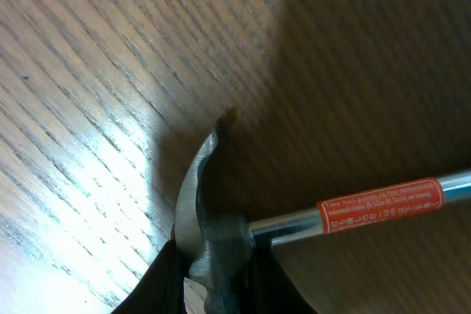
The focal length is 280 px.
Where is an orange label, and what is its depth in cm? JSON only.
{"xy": [379, 207], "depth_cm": 8.3}
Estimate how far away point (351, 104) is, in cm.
8.5
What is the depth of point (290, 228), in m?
0.088
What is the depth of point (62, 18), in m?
0.077
